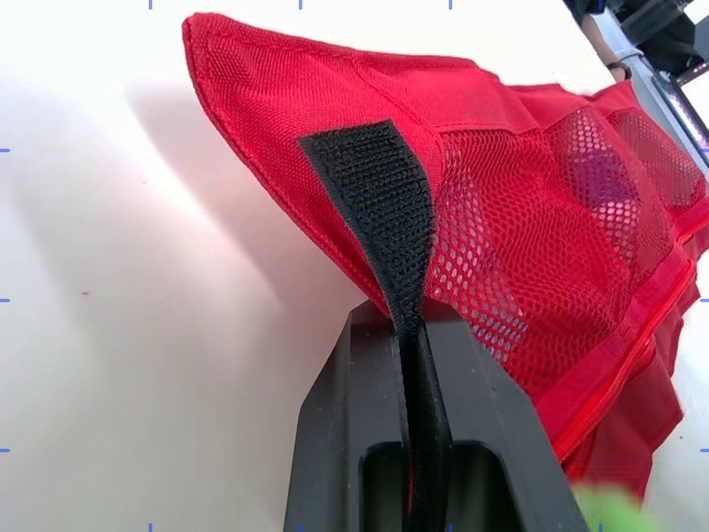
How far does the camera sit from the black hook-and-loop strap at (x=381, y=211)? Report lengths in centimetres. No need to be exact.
8 cm

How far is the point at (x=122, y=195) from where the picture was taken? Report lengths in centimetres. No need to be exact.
11 cm

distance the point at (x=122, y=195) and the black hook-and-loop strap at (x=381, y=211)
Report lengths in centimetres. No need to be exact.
7 cm

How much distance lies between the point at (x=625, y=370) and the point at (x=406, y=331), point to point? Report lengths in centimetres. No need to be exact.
10 cm

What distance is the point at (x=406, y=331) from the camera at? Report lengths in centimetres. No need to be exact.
8 cm

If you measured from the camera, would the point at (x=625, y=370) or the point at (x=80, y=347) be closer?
The point at (x=80, y=347)

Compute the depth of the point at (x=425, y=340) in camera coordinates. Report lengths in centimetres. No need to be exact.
7 cm

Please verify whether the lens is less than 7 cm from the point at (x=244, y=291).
Nope

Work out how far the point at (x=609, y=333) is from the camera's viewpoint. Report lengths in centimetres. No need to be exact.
14 cm

